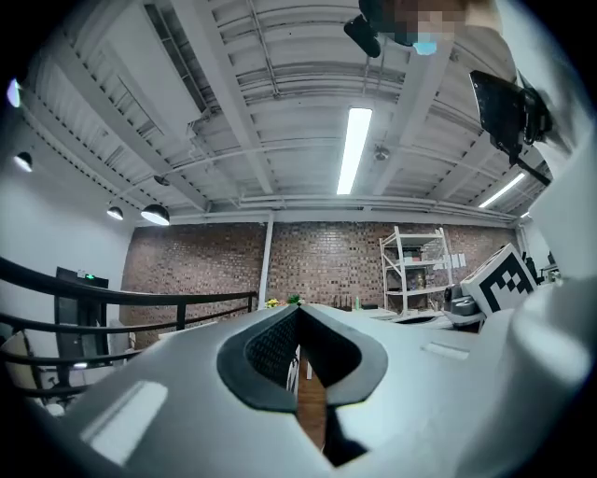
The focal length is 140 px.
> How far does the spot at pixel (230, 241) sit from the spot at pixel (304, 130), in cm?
About 247.9 centimetres.
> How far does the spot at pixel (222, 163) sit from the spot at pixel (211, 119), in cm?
About 82.4 centimetres.
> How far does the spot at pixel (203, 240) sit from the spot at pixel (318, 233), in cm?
About 260.6 centimetres.
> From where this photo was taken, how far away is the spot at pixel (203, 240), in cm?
The camera is 289.4 centimetres from the spot at pixel (203, 240).
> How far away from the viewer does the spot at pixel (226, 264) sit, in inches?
Estimated at 104.4 inches.
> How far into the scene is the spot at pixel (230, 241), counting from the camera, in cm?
It's 282.0 centimetres away.
